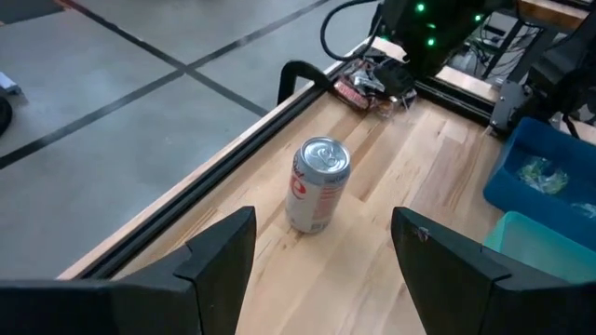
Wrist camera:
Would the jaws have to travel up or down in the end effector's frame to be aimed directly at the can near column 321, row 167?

Down

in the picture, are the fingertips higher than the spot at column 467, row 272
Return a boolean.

True

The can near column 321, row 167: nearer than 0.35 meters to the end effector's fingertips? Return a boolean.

True

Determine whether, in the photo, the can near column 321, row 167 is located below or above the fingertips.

Above

